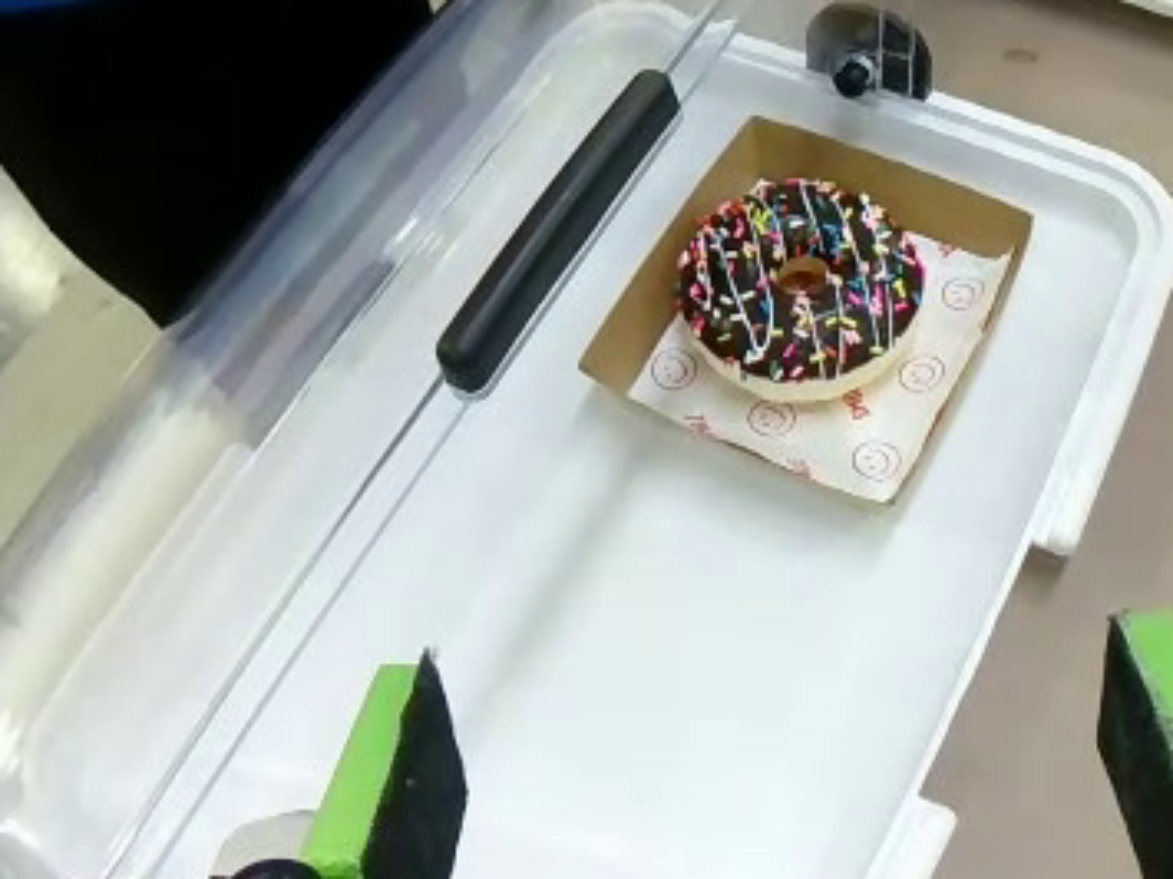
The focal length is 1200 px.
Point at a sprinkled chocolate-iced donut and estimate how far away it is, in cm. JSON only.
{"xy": [797, 282], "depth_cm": 44.7}
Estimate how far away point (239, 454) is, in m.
0.26
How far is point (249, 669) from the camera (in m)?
0.41
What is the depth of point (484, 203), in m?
0.30
